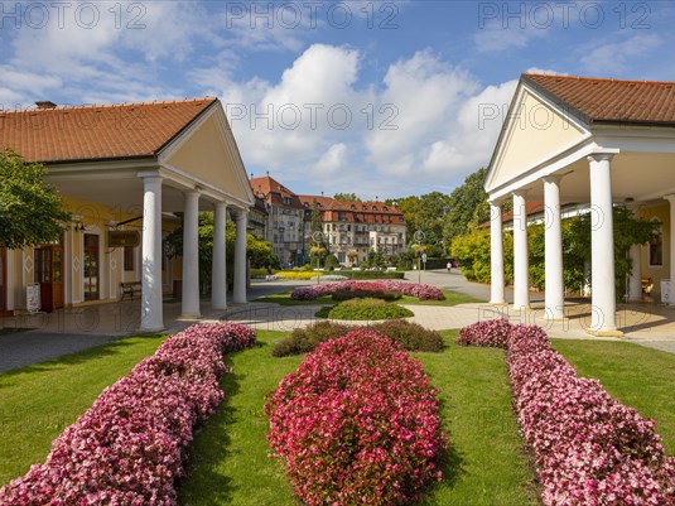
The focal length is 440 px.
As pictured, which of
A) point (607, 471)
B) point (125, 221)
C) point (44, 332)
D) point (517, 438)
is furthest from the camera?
point (125, 221)

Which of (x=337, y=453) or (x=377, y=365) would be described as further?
(x=377, y=365)

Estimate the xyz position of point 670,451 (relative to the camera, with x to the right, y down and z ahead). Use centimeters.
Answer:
(388, 231, 503)

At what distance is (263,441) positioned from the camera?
18.2 feet

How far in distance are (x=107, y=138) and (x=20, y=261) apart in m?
6.15

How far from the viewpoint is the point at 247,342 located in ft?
31.8

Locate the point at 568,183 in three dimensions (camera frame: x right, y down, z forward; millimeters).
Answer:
(9210, -2763, 17347)

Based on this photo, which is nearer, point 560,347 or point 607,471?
point 607,471

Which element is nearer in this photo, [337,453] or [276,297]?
[337,453]

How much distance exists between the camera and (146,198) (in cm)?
1235

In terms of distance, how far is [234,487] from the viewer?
4613 millimetres

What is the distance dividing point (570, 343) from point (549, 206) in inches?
209

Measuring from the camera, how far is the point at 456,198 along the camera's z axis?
7932cm

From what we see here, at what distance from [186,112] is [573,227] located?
49.6ft

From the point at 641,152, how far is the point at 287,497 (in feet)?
38.3

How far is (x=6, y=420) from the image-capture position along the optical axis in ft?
19.2

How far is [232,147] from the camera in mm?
18896

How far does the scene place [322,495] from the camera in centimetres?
412

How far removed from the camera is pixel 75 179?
517 inches

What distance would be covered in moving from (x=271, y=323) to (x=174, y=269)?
16.1 metres

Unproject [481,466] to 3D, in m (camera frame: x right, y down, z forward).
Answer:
(1.60, 2.37, 4.86)

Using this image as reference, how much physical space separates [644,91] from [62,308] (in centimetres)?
2241

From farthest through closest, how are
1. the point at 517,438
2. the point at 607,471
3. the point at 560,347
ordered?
the point at 560,347 > the point at 517,438 > the point at 607,471
